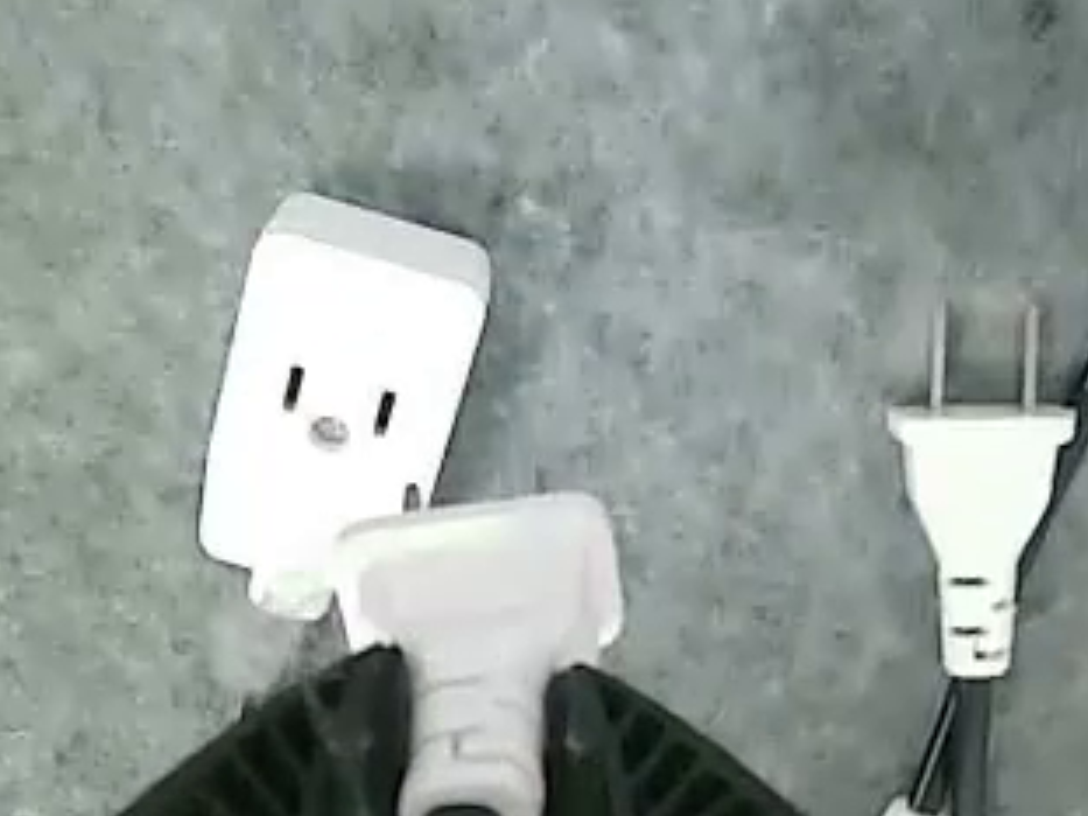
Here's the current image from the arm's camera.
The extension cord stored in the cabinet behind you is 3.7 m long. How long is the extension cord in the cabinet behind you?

3.7 m

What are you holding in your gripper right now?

I'm holding a white plug between my two black fingers.

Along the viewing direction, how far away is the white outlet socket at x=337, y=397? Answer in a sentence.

That's 20.4 cm.

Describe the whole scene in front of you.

Two black ribbed gripper fingers reach in from the bottom, holding a white plug that partly overlaps a white box with outlet slots. To the right, a second white plug lies with its two metal prongs pointing toward the top of the view and dark cord below it. Everything is on a mottled grey surface.

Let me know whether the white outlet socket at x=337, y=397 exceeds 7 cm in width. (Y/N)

N

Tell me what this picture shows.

A gripper with black ribbed fingers holds a white plug next to a white outlet adapter on a mottled grey surface, with another white two-pronged plug off to the right.

